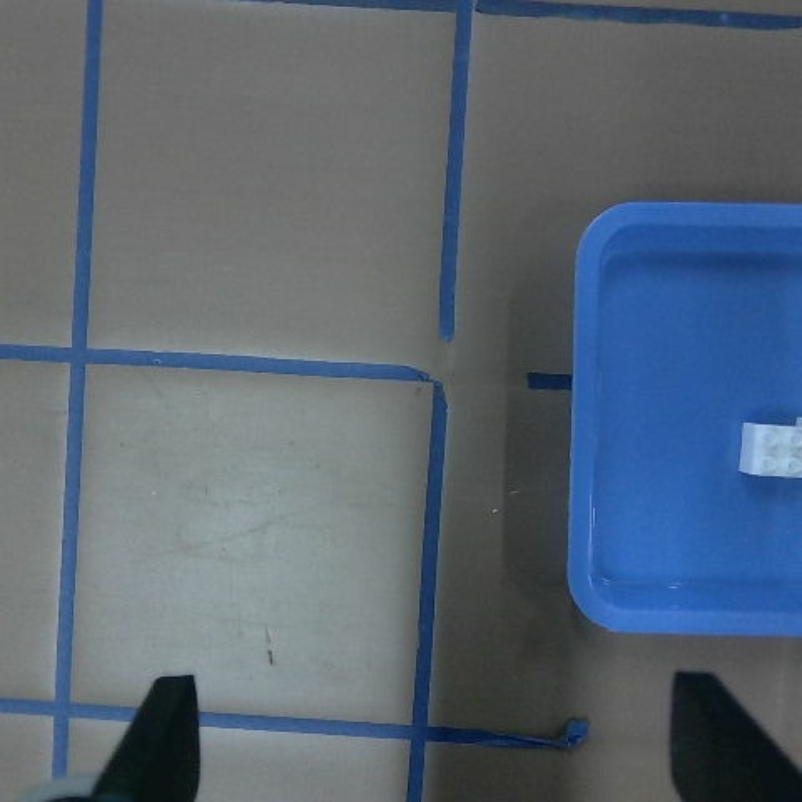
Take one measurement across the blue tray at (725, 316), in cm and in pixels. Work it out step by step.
Physical span ≈ 26.4 cm
Edges: (737, 632), (745, 206)
Span in the image = √((745 − 737)² + (632 − 206)²) = 426 px
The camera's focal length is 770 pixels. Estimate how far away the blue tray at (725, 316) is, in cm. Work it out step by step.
Depth = focal length × physical span ÷ span in the image = 770 × 26.4 ÷ 426 = 47.7 cm
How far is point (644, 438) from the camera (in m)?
0.51
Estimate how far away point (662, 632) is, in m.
0.49
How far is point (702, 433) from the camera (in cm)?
50.9
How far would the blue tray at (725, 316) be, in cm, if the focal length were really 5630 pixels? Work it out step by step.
Depth = focal length × physical span ÷ span in the image = 5630 × 26.4 ÷ 426 = 348.9 cm
